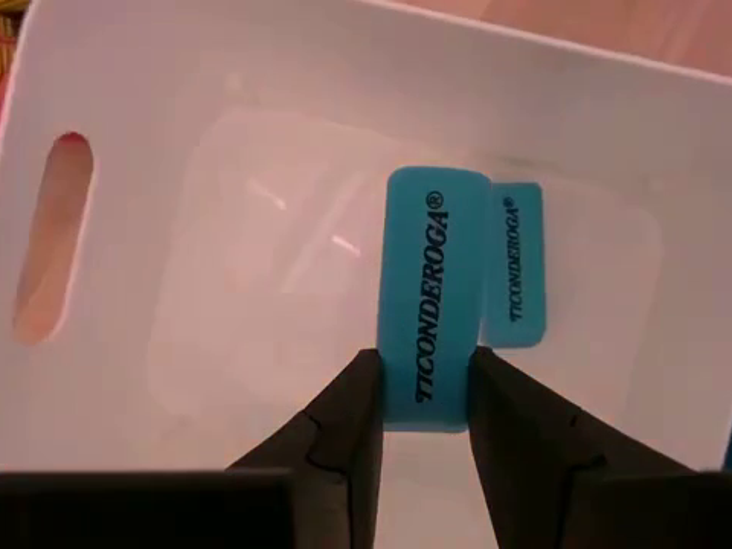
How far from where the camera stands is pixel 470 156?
0.594ft

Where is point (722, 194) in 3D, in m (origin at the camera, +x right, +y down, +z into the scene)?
(0.127, -0.028, 0.172)

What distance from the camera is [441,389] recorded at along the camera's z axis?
0.098m

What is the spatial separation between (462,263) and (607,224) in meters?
0.107

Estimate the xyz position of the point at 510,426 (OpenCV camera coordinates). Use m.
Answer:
(0.023, 0.024, 0.076)

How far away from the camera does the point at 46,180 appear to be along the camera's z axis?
18.9cm

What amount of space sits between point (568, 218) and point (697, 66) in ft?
0.239

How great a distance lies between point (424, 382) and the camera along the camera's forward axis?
9.8 centimetres

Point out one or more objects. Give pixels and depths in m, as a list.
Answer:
- light-blue eraser (427,275): 0.099 m
- white bin (174,107): 0.177 m

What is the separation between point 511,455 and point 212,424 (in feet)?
0.466

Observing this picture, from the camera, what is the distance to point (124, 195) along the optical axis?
6.78 inches

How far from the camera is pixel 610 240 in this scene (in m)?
0.179

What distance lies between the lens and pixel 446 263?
9.9 centimetres

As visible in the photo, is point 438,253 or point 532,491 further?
point 438,253

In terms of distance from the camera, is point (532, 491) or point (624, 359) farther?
point (624, 359)

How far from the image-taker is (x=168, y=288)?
18.8 cm

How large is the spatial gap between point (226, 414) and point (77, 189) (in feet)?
0.334
